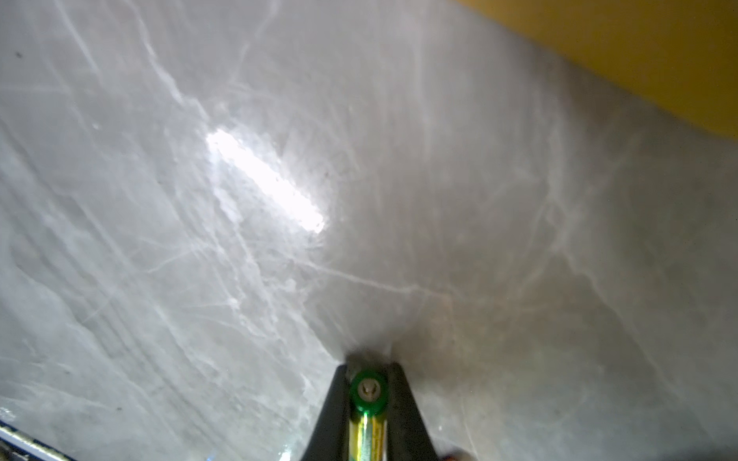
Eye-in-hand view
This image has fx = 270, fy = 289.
[request] How far from the battery at 368,424 is pixel 94,331 (centimeters)? Number only.
[reply] 11.2
[request] Determine whether pixel 94,331 is positioned at a distance of less than 20 cm from the camera.
[reply] yes
[request] How far off is pixel 318,121 from whoever took this picture (centimeters)? Number only.
[reply] 6.5
[request] Guess how far the battery at 368,424 is from the lens. Use centimeters. Number only.
[reply] 8.6
[request] Report the depth value at pixel 400,130. Use centimeters. Number only.
[reply] 6.4
[request] Say how far pixel 309,389 is from pixel 209,192. Use centimeters. Number only.
[reply] 7.8
[request] Give the depth of pixel 209,192 relative to the camera. Use centimeters. Number only.
[reply] 7.5
[request] How far is it from pixel 318,121 over to pixel 164,39 (centimeters)? Number only.
[reply] 3.9
